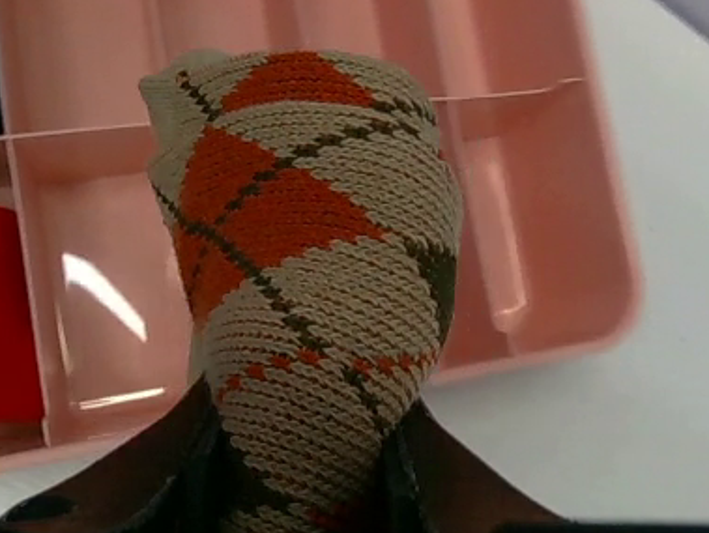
The pink compartment tray at pixel (575, 172) and the spot at pixel (672, 331) are 136mm apart.
Out of the rolled argyle sock at pixel (303, 303) and the pink compartment tray at pixel (575, 172), closest to the camera is the rolled argyle sock.
Along the camera's viewing axis, the spot at pixel (672, 331) is 409mm out.
Looking through the camera, the spot at pixel (674, 288) is about 413mm away.
The vector from the spot at pixel (130, 242) to the spot at pixel (674, 288) has a length of 295mm.
The Euclidean distance from the spot at pixel (242, 412) to the rolled argyle sock at pixel (303, 303) measures 18mm.
